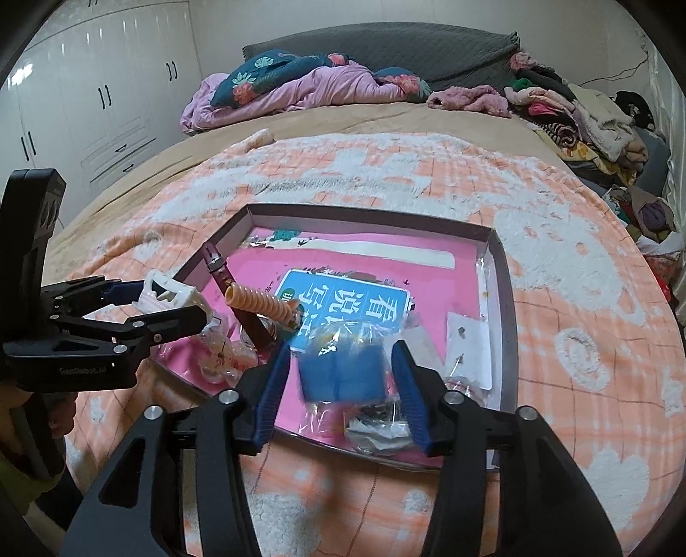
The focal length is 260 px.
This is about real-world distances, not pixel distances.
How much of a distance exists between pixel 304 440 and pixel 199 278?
216 millimetres

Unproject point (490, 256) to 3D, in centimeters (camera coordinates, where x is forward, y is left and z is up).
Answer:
(23.4, -15.1, 2.6)

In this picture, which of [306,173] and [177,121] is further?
[177,121]

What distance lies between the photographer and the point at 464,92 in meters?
0.977

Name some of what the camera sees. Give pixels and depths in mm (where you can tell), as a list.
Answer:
- white card (467,347): 173 mm
- small blue box (340,369)
- rumpled purple quilt (299,89): 1127 mm
- orange spiral hair tie (266,306)

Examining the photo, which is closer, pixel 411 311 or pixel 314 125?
pixel 411 311

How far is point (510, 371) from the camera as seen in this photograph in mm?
139

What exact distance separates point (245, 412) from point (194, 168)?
82.3 cm

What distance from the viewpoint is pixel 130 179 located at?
2.721ft

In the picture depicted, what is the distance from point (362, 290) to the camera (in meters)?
0.238

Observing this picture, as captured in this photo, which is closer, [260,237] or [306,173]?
[260,237]

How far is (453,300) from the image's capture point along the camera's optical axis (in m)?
0.223

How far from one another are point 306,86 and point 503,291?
1.439 meters

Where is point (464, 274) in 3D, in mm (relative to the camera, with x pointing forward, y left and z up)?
(245, -125, 8)

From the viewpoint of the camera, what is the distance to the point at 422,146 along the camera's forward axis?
1.762 feet

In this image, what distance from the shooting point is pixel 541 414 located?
13.5 centimetres

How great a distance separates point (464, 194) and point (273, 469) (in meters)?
0.424

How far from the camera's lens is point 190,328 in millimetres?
142
